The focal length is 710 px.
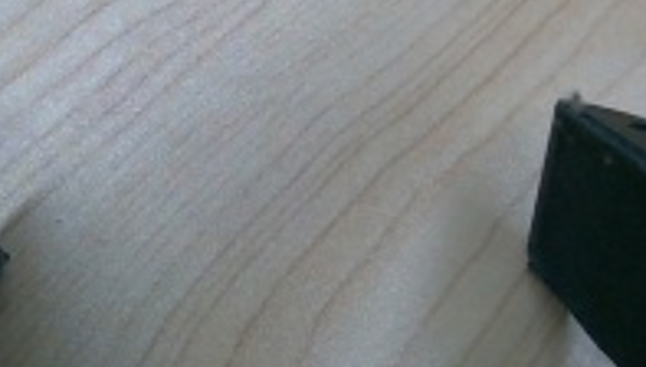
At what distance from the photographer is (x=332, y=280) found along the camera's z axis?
0.345ft

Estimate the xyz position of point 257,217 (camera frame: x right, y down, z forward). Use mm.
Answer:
(-10, 5, 107)

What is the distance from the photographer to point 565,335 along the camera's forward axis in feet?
0.351

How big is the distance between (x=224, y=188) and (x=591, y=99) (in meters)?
0.062

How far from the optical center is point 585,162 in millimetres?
90

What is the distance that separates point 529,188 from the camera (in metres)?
0.115

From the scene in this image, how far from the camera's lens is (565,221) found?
95mm

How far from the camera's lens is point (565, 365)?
10.5 cm

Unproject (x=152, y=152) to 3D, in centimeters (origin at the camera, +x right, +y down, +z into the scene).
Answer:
(-2.7, -0.5, 10.8)

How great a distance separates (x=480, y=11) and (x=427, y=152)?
30 mm

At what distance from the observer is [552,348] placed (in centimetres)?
10.6

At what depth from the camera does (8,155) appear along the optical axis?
0.344 ft

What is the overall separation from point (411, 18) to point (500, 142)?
0.086ft

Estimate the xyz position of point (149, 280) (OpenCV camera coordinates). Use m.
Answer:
(-0.025, 0.014, 0.101)

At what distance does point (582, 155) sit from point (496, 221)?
24 millimetres

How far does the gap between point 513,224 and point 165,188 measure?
0.053 meters

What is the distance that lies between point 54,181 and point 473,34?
7.4cm

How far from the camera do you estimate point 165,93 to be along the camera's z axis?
0.369 feet
